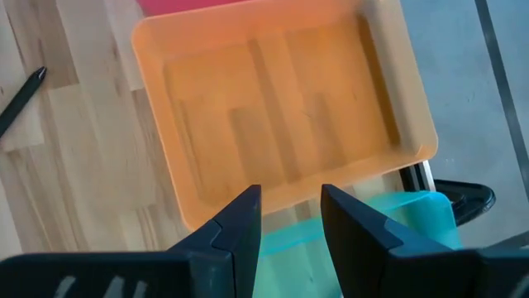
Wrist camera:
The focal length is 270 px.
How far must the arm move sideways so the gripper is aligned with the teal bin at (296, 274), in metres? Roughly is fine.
0.02 m right.
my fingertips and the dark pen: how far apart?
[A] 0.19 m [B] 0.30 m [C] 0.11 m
B
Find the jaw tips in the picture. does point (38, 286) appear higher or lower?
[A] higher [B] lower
B
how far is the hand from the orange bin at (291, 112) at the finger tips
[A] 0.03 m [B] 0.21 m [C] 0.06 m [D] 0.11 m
B
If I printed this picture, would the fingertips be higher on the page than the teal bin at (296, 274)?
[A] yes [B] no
A
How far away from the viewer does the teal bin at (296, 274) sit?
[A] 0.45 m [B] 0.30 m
B
